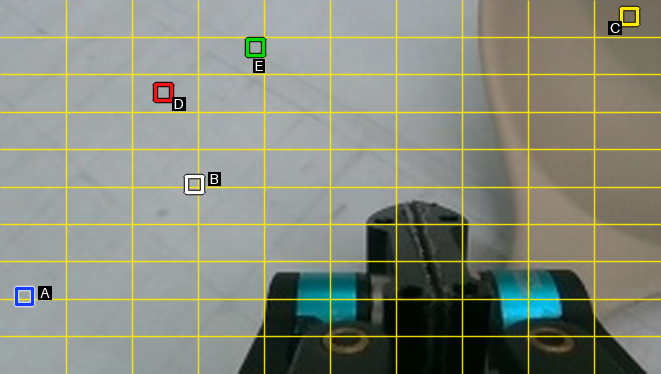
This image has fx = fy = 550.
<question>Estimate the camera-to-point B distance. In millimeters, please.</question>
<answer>140 millimetres</answer>
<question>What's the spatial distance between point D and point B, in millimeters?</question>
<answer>34 millimetres</answer>
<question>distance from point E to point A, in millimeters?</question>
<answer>88 millimetres</answer>
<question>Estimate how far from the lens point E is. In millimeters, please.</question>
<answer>160 millimetres</answer>
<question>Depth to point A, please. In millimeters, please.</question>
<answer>134 millimetres</answer>
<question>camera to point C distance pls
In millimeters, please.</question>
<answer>97 millimetres</answer>
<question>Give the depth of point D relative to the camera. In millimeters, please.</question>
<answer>158 millimetres</answer>
